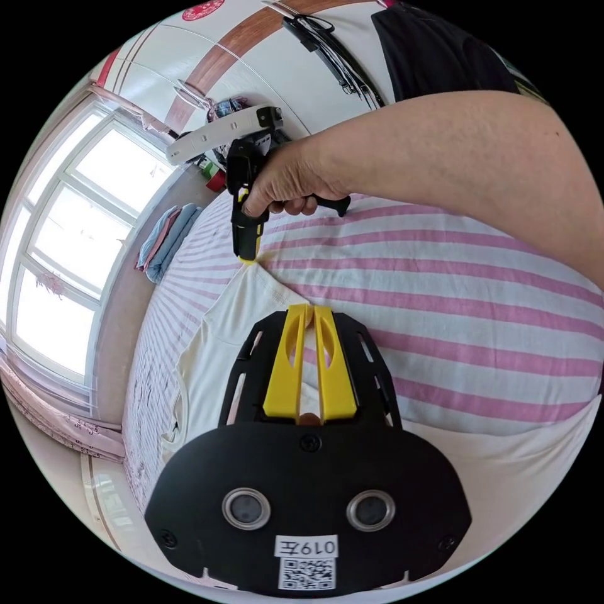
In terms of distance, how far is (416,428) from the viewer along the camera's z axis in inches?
4.44

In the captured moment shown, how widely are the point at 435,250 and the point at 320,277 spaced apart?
0.15 m

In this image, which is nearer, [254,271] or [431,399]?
[431,399]

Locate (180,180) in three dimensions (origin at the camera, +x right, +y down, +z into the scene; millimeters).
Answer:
(-1373, -1402, 1373)

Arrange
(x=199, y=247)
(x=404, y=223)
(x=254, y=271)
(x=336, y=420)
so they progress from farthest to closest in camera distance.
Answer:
(x=199, y=247), (x=254, y=271), (x=404, y=223), (x=336, y=420)

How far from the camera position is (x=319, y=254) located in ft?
0.83

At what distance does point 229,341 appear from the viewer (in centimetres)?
29.5

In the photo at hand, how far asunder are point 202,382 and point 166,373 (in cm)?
31.2

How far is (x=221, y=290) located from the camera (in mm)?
402

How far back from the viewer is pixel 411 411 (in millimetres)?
124

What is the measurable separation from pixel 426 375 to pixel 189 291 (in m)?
0.69

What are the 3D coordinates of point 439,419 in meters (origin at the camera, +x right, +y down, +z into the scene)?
(0.114, 0.096, 0.106)

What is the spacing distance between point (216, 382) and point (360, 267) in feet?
1.01

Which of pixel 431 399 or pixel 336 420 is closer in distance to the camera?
pixel 336 420

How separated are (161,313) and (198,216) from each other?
0.85m

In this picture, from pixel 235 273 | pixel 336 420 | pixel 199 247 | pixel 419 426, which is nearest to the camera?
pixel 336 420

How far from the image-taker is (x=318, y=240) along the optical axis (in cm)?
26.6

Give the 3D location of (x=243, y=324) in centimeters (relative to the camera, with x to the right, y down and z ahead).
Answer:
(-10.2, 2.8, 28.7)

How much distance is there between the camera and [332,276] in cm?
22.8

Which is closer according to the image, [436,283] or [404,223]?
[436,283]

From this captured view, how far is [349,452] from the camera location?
4.3 cm

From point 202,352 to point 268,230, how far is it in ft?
1.01

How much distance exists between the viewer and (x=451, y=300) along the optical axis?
135 mm
